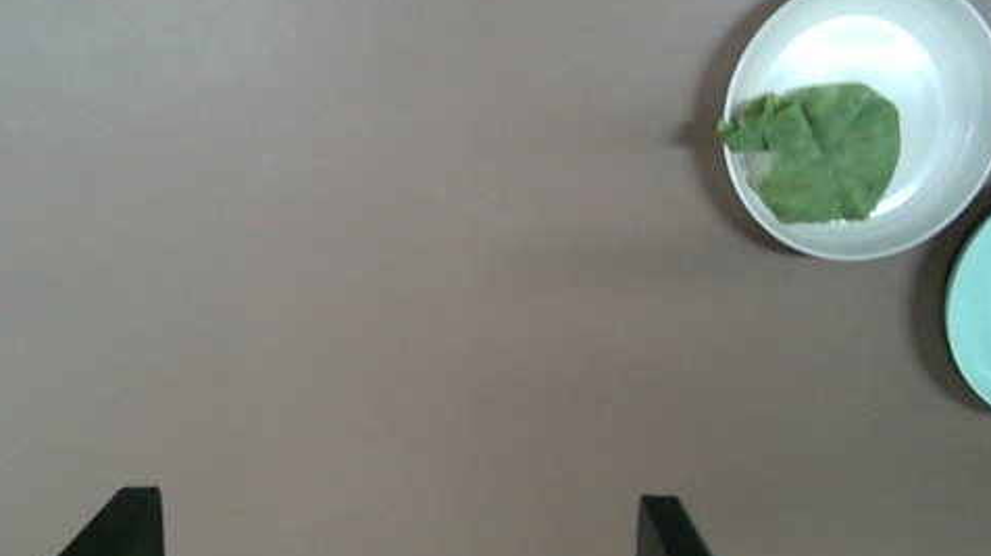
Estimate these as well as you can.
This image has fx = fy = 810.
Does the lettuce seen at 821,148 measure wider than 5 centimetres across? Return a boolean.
True
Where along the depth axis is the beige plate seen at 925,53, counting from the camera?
Approx. 55.9 centimetres.
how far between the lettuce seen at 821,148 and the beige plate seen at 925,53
Approx. 9.8 centimetres.
